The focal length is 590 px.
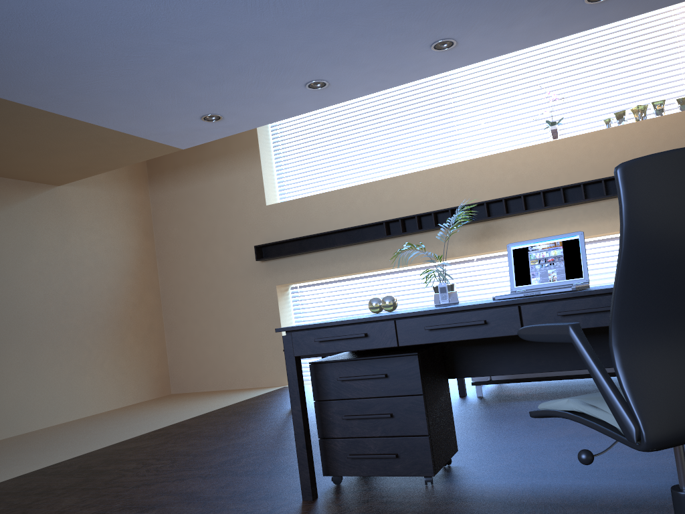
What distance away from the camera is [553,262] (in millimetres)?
2971

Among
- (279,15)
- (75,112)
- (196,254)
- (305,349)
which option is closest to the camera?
(305,349)

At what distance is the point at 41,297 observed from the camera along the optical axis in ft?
24.0

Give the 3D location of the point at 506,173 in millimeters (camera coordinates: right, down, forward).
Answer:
(1920, -1162, 6963)

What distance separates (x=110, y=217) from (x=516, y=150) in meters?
5.62

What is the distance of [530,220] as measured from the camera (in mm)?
6847

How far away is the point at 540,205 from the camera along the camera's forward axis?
6.77 meters

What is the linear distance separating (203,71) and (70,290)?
164 inches

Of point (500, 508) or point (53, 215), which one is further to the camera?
point (53, 215)

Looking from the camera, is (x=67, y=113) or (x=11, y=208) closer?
(x=67, y=113)

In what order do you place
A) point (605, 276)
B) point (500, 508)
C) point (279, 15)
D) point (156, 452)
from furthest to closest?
point (605, 276) → point (156, 452) → point (279, 15) → point (500, 508)

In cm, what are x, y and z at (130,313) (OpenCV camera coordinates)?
(-307, 59, 858)

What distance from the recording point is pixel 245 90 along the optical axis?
5.39 m

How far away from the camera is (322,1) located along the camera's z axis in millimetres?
4008

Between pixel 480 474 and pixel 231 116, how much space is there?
4.34 metres

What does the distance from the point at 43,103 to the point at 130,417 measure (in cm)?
374

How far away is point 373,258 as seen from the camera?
7.68 meters

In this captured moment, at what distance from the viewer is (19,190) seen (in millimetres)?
7261

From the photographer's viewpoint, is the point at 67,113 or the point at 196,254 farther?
the point at 196,254

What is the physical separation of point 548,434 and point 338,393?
1471 millimetres

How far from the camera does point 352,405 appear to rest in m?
3.14

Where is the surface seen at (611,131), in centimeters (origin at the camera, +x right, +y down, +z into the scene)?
(294, -154, 648)

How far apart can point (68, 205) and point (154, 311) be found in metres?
2.02
